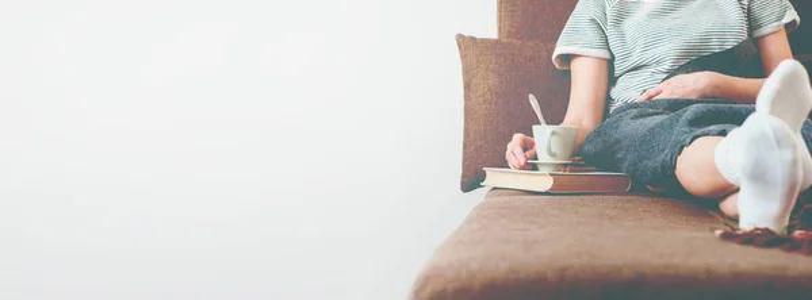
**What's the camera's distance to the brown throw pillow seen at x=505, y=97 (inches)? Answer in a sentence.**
The estimated depth of the brown throw pillow seen at x=505, y=97 from the camera is 114.2 inches.

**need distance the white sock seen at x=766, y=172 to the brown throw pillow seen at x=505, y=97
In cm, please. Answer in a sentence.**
The distance separating the white sock seen at x=766, y=172 and the brown throw pillow seen at x=505, y=97 is roughly 114.9 centimetres.

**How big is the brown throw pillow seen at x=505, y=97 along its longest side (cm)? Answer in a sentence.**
The span of the brown throw pillow seen at x=505, y=97 along its longest direction is 46.6 centimetres.

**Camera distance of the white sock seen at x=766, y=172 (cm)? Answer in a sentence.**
The depth of the white sock seen at x=766, y=172 is 182.6 centimetres.

